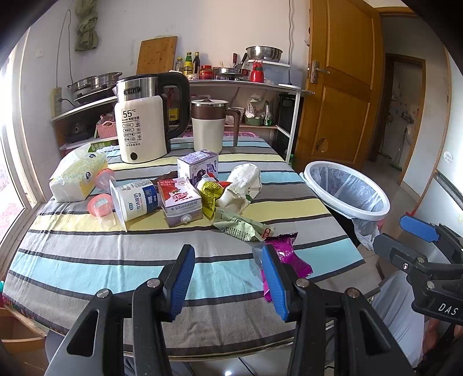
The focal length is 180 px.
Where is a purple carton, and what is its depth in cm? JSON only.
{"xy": [198, 168], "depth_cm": 29.7}
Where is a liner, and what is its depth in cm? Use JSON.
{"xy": [347, 188], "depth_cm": 45.8}
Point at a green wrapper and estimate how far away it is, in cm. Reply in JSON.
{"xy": [243, 227], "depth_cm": 21.8}
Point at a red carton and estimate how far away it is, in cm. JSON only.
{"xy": [179, 200], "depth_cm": 22.6}
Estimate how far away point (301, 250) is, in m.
0.21
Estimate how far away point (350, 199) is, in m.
0.45
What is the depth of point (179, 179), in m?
0.28
